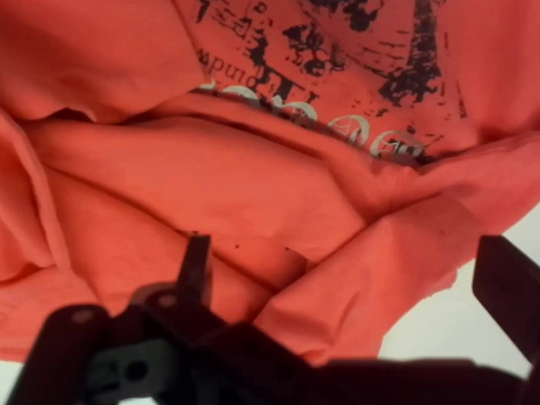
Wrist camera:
From the camera, how far is pixel 353,277, in centimeters? Reply in plain English.
In this image, the depth of pixel 353,277 is roughly 24.1 cm.
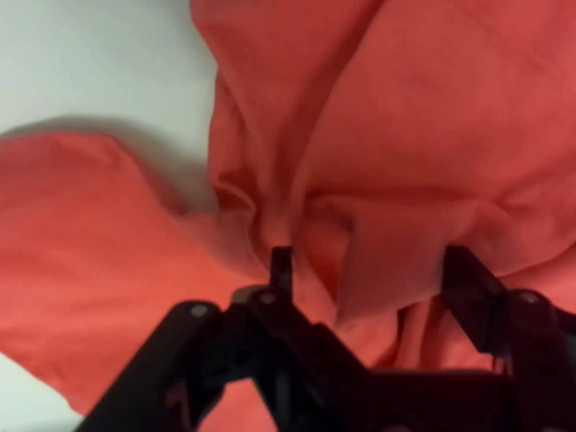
From the camera, how far is pixel 301,210, in centimeters? Reply in plain English.
In this image, the depth of pixel 301,210 is roughly 17.0 cm.
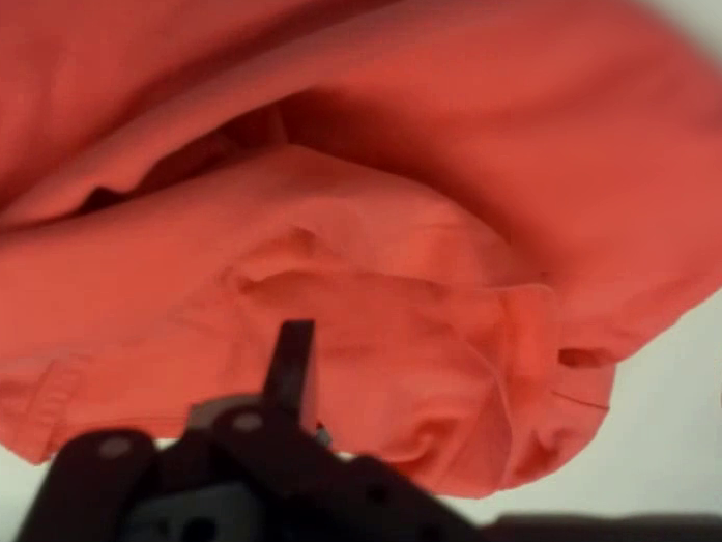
From the camera, how far is pixel 704,411, in centimeters? Reply in plain English.
In this image, the depth of pixel 704,411 is roughly 36.4 cm.
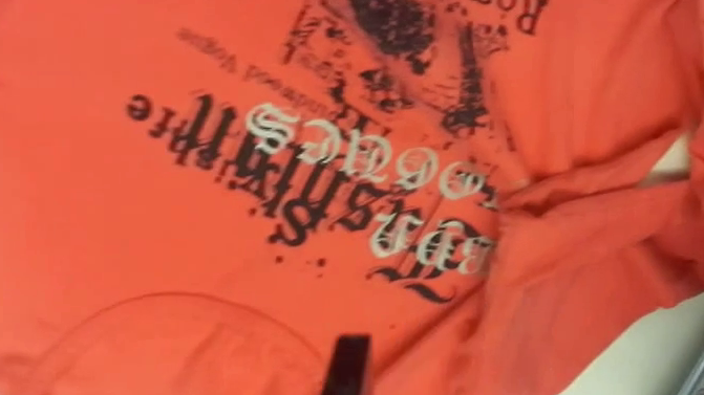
From the camera, how far is pixel 313,209, in centimeters? Reply in plain English.
In this image, the depth of pixel 313,209 is roughly 42.8 cm.
